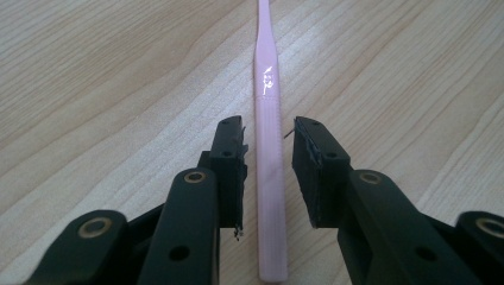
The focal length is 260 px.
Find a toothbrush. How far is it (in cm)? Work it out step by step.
Position in the image: (271, 234)
Edges: (257, 141), (281, 140)
Size in pixels = sqrt((281 - 257)**2 + (141 - 140)**2) = 24 px
Actual size ~ 1.2 cm
Distance from the camera = focal length * actual size / size in pixels = 260 * 1.2 / 24 = 13.0 cm
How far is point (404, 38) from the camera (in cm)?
15.4
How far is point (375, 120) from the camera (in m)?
0.140
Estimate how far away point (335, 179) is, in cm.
7.8
